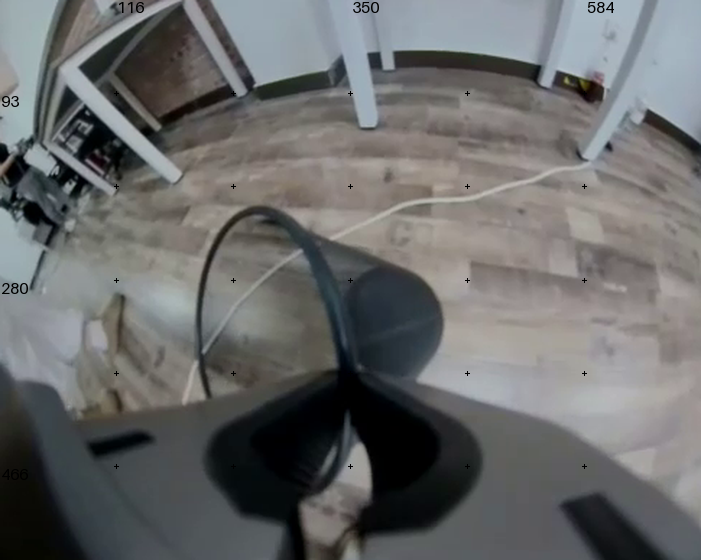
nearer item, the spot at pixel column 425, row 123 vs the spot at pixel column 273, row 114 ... the spot at pixel column 425, row 123
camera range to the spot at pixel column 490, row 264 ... 41.8 cm
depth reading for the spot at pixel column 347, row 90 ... 76.5 cm
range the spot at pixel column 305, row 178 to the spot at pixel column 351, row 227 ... 24.9 cm
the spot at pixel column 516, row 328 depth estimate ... 36.7 cm
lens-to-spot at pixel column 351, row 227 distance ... 52.0 cm
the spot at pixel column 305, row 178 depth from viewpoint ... 61.4 cm
